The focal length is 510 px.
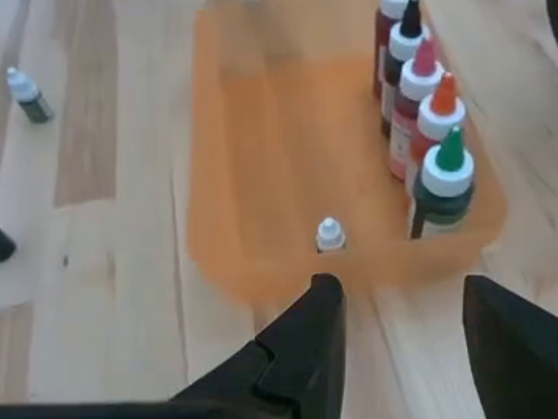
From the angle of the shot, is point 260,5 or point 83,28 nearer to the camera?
point 260,5

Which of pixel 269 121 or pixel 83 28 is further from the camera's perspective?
pixel 83 28

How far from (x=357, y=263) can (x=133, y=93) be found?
281 mm

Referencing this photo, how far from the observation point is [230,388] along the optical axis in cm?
6.3

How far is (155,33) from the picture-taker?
1.695 feet

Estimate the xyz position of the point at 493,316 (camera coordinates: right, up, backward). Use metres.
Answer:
(0.036, -0.018, -0.082)

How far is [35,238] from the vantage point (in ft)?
1.278

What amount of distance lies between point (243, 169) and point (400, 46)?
0.152 m

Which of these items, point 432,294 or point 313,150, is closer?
point 432,294

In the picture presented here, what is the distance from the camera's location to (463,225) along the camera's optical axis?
285 mm

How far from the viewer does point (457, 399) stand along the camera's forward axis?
28.5 cm

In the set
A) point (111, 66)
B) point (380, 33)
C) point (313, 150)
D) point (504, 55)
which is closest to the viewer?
point (380, 33)

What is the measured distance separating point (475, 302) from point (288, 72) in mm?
400

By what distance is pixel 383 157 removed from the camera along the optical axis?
0.394 metres

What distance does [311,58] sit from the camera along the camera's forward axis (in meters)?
0.466

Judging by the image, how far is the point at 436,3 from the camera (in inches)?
19.73

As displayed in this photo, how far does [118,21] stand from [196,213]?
31.9 cm

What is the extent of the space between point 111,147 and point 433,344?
11.57 inches

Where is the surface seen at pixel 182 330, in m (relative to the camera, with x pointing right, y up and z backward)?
(-0.059, -0.076, -0.334)

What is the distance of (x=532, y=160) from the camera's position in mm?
374

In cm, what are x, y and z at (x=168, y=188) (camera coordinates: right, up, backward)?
(-8.2, 1.6, -40.2)

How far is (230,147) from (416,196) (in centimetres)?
18.4

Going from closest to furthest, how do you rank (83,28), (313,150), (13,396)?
(13,396), (313,150), (83,28)
